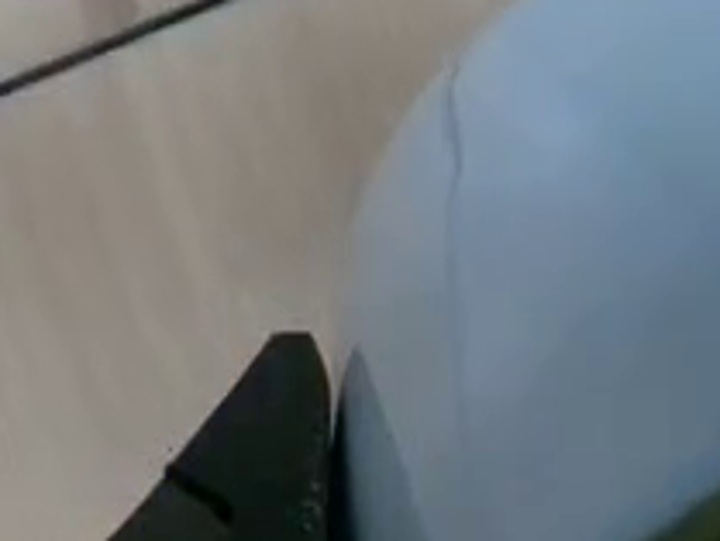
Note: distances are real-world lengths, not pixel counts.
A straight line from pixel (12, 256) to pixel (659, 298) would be 0.114 m long.
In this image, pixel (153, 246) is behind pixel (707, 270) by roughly 0.090 m.
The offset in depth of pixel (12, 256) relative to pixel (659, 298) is 0.090 m.
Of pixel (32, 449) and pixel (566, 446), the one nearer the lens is pixel (566, 446).
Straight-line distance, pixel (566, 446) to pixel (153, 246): 0.102 m.
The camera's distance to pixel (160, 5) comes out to 0.196 m.
